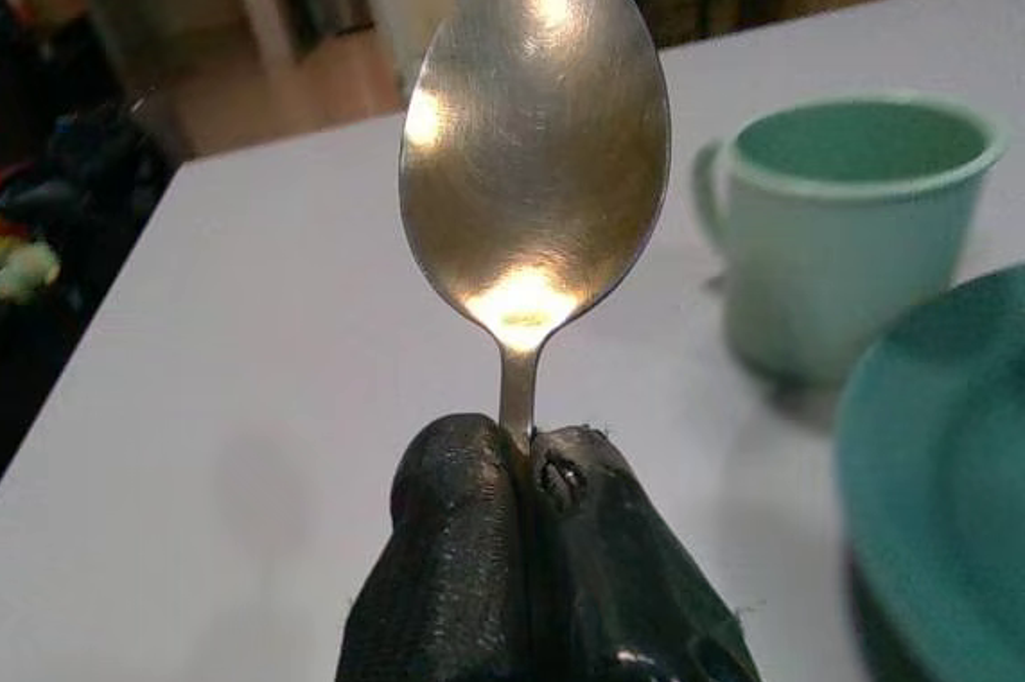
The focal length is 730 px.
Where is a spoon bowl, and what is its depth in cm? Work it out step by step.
Position in the image: (535, 140)
Edge pixels: (401, 160), (668, 160)
Span in the image = 668 - 401 = 267 px
Real span: about 4.4 cm
Distance from the camera = focal length * real span / span in the image = 730 * 4.4 / 267 = 12.0 cm
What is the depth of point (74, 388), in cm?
37.0
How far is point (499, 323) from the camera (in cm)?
11.9
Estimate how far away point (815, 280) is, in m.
0.239
